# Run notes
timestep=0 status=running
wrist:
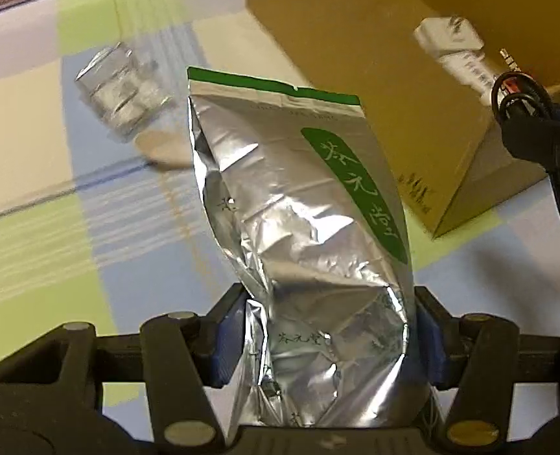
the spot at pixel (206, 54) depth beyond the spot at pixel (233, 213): 0.32 m.
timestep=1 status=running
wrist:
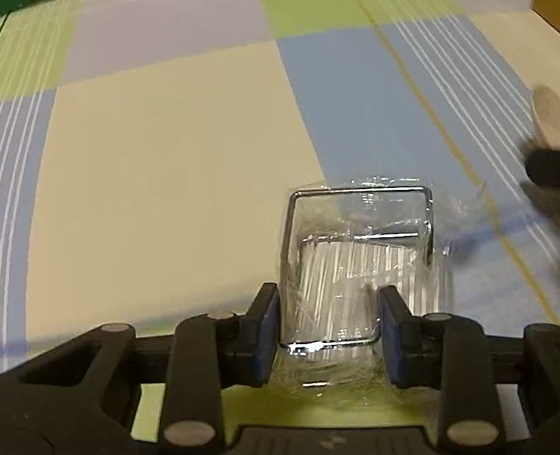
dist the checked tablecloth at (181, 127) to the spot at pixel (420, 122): 0.13 m.
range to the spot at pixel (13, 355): 0.18 m.
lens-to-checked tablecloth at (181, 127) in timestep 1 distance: 0.25 m.
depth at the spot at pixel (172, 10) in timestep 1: 0.32 m.
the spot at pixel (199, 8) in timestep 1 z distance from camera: 0.32 m.
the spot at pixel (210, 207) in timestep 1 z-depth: 0.22 m.
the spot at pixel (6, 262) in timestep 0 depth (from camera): 0.32 m.
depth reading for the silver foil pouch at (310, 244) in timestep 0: 0.13 m.
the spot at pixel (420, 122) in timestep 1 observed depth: 0.25 m.
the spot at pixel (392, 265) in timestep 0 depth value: 0.13 m.
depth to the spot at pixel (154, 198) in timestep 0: 0.36 m.
